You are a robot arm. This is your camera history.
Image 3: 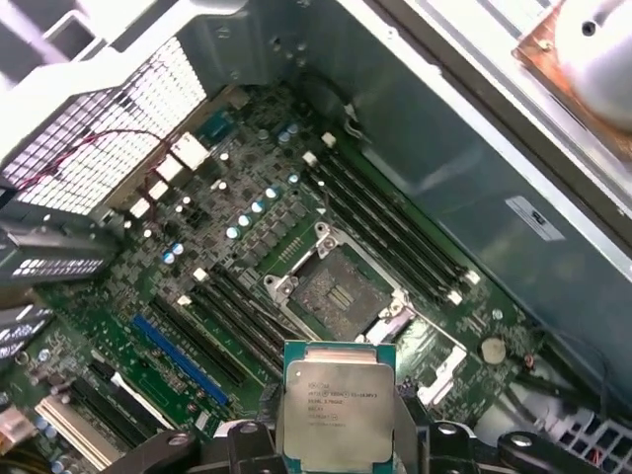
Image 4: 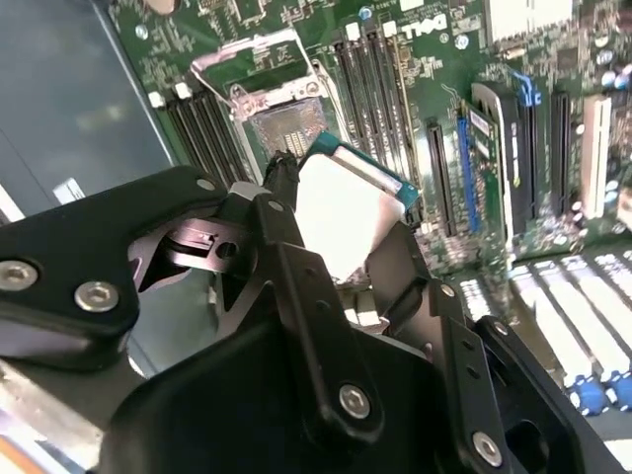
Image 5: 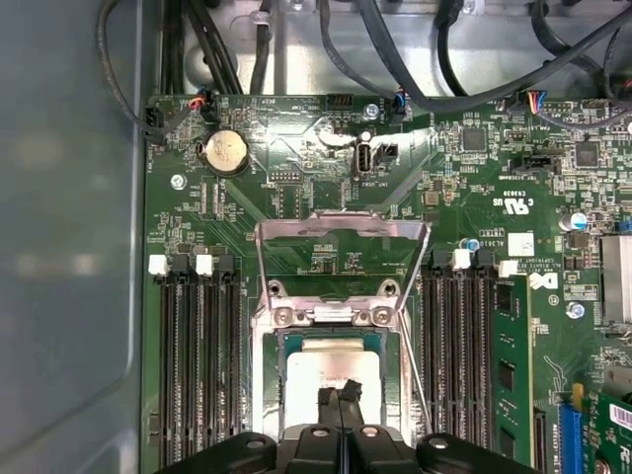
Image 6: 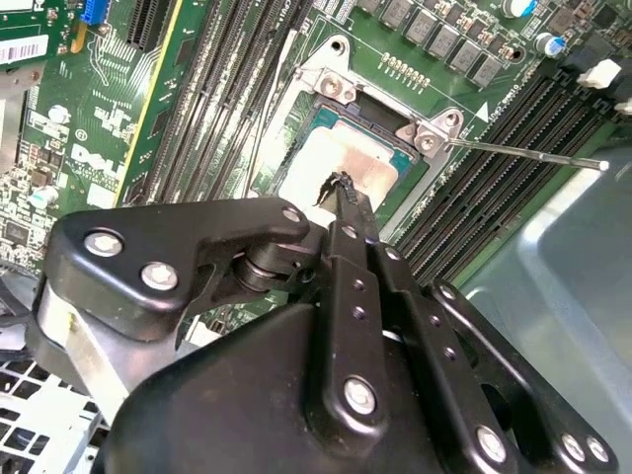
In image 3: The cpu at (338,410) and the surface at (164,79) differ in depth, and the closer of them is the cpu at (338,410).
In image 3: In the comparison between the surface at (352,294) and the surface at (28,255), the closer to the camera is the surface at (28,255).
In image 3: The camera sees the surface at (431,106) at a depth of 0.18 m.
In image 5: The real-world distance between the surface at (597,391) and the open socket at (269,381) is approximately 0.15 m.
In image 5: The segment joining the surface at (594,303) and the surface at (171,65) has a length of 0.25 m.
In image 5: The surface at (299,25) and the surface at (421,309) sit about 0.16 m from each other.
